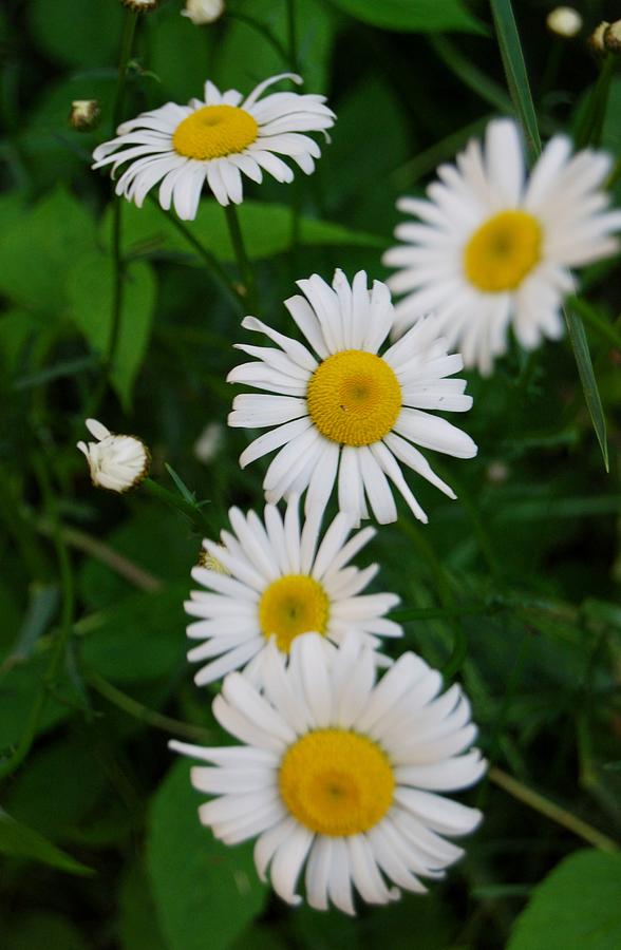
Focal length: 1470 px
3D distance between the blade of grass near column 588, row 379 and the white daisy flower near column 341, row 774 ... 8.0 cm
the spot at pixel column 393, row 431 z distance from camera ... 25.0 cm
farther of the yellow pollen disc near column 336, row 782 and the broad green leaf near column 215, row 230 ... The broad green leaf
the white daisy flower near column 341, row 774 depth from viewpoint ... 23.5 cm
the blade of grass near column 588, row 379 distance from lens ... 25.5 cm
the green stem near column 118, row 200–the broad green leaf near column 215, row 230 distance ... 5.2 cm
